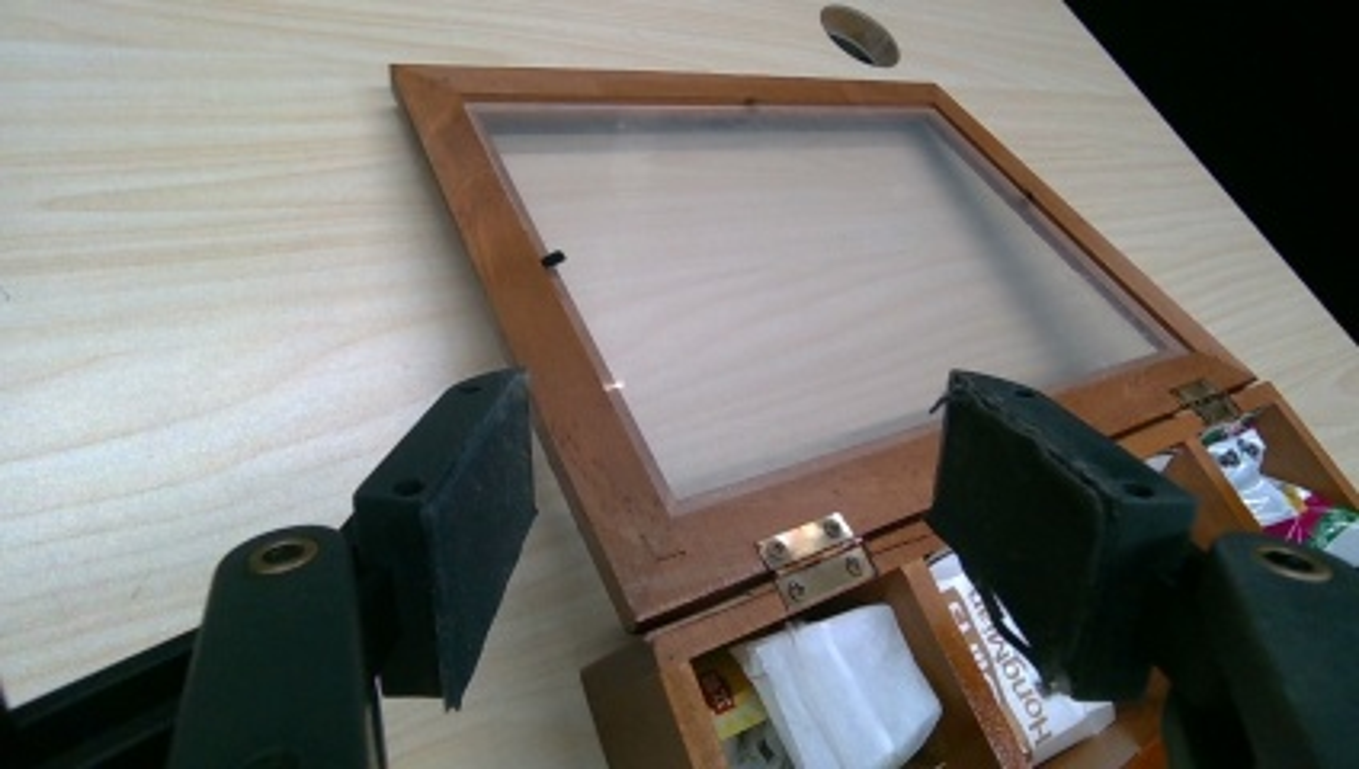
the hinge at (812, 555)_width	1.5 cm
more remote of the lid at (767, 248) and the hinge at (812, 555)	the lid
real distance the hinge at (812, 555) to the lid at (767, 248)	14.7 cm
